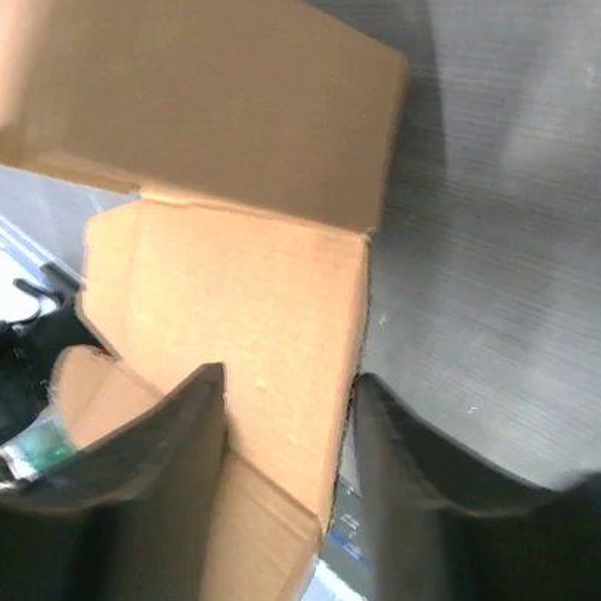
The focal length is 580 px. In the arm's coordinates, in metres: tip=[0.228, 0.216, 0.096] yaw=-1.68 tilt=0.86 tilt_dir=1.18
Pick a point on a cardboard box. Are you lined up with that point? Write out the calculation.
Cardboard box: at (172, 79)
Spot straight below the gripper: (318, 358)
Gap right in the image ~ -0.024 m
Gap up in the image ~ 0.071 m
Image right, in the arm's axes = (cos(yaw), sin(yaw)) = (cos(-1.68), sin(-1.68)) = (-0.109, -0.994)
Image up, in the arm's axes = (-sin(yaw), cos(yaw)) = (0.994, -0.109)
Move = gap right * image right + gap up * image up = -0.024 * (-0.109, -0.994) + 0.071 * (0.994, -0.109) = (0.073, 0.016) m
New position = tip + move = (0.228, 0.216) + (0.073, 0.016) = (0.301, 0.232) m
Distance to move = sqrt(0.073**2 + 0.016**2) = 0.075 m
Lined up (within 0.02 m)? 0.075 >= 0.02, so no
